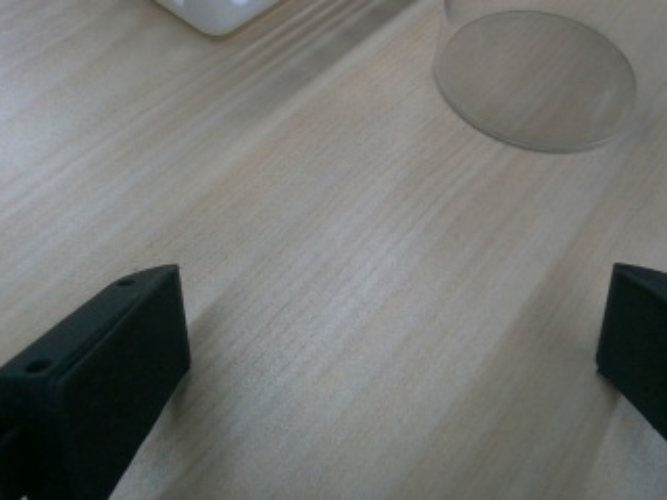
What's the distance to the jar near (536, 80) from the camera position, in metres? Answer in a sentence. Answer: The jar near (536, 80) sits about 0.136 m away.
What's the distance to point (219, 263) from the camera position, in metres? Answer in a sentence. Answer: Point (219, 263) sits about 0.111 m away.
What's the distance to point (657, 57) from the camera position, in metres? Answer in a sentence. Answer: Point (657, 57) sits about 0.140 m away.
